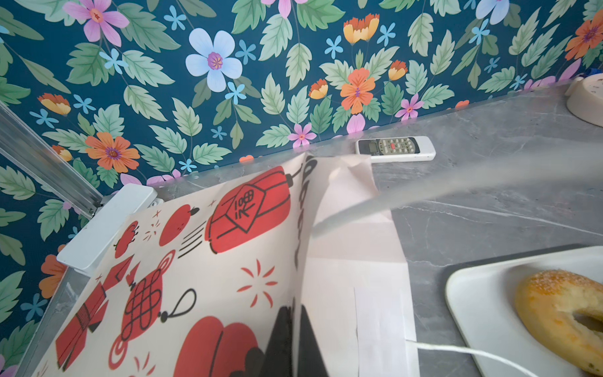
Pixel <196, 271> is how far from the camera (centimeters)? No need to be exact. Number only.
14

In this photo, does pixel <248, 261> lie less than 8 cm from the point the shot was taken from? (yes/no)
no

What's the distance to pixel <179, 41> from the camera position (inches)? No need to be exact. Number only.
13

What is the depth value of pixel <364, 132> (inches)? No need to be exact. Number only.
20

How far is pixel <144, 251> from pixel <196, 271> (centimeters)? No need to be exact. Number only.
9

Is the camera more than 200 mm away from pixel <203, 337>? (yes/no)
no

